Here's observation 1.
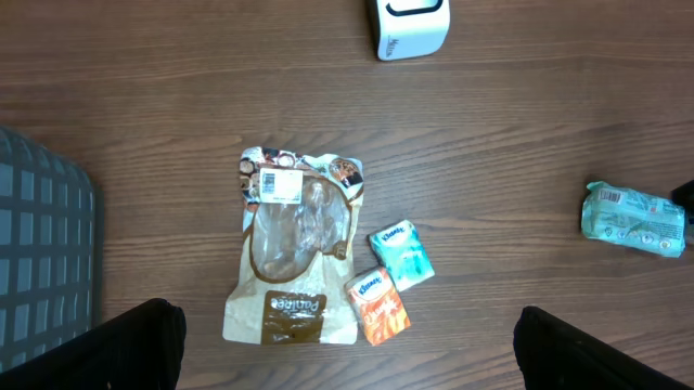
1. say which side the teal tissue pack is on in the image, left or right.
right
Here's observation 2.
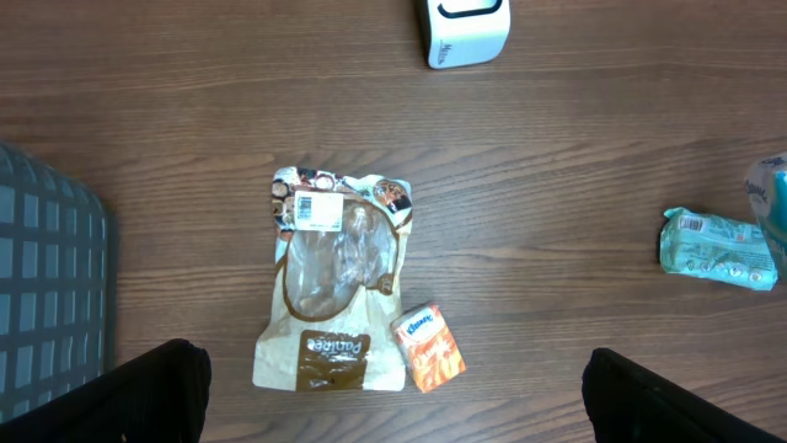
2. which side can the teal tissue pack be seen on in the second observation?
right
